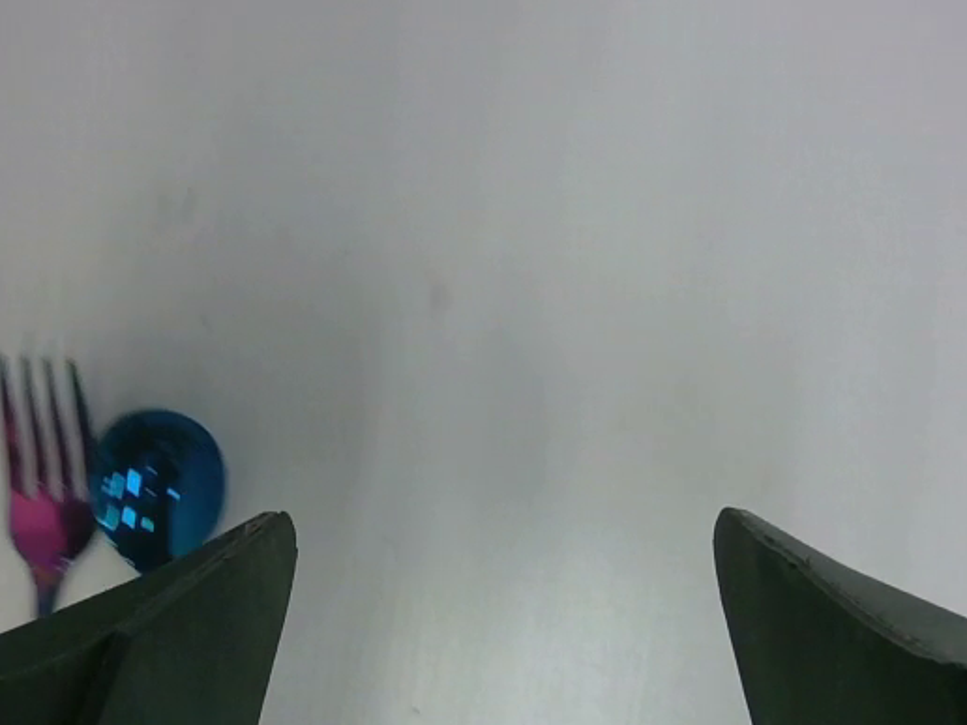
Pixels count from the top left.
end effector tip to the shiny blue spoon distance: 116 millimeters
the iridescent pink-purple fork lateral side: Left
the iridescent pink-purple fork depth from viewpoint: 223 millimeters
